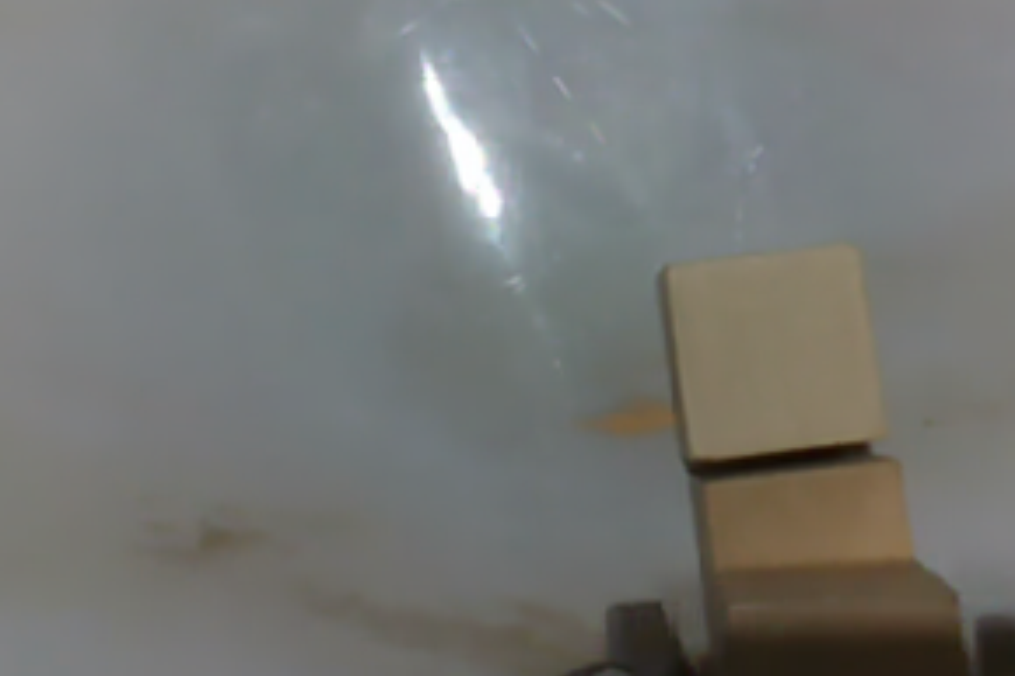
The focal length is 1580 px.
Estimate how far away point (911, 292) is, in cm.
26.4
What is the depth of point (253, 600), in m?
0.262
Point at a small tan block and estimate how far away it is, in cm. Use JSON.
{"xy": [775, 359], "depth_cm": 23.5}
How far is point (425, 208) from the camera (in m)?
0.266
